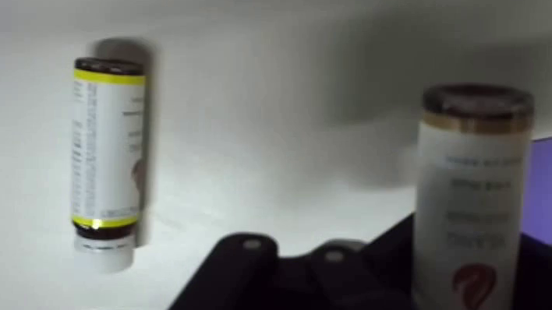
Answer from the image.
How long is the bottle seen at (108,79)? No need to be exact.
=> 8 centimeters.
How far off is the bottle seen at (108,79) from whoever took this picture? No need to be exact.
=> Roughly 20 centimeters.
